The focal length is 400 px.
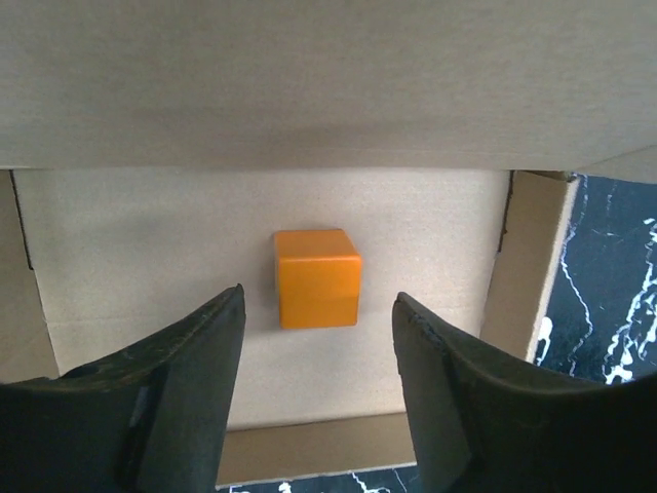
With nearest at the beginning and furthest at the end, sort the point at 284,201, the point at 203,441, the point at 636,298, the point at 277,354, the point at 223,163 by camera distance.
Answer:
the point at 203,441, the point at 223,163, the point at 284,201, the point at 277,354, the point at 636,298

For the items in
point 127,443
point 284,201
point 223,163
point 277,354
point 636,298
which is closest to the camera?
point 127,443

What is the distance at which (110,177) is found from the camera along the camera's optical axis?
0.152 m

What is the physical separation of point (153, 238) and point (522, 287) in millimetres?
156

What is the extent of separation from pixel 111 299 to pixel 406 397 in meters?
0.123

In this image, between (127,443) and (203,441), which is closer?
(127,443)

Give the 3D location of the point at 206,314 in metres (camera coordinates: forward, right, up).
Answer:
(0.116, -0.033, -0.019)

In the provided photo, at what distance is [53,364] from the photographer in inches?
6.62

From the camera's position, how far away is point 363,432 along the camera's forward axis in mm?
206

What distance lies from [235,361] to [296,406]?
0.082m

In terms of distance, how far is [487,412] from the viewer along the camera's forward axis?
0.063m

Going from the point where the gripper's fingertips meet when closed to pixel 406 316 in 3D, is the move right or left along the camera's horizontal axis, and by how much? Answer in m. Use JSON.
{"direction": "right", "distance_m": 0.028}

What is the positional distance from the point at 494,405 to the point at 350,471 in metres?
0.151

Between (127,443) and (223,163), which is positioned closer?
(127,443)

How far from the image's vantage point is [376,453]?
19.5cm

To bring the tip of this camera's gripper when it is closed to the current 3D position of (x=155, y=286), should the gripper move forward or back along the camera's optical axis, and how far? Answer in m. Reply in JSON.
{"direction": "forward", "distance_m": 0.019}

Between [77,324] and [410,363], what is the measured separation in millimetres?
136

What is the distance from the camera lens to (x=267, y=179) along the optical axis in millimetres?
165

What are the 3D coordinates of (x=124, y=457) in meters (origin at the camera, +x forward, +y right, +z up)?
(0.063, -0.031, -0.033)

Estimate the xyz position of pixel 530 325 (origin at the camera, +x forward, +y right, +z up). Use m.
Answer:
(0.169, 0.088, -0.032)

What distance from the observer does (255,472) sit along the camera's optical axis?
183mm

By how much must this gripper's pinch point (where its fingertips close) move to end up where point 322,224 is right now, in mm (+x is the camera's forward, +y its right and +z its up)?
(27, 3, 30)

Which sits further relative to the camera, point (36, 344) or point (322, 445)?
point (322, 445)

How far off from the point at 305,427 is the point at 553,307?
152 millimetres

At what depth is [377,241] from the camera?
0.608 ft

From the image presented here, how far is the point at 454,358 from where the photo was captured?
0.276ft

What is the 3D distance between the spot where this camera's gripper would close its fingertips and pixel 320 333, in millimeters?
50
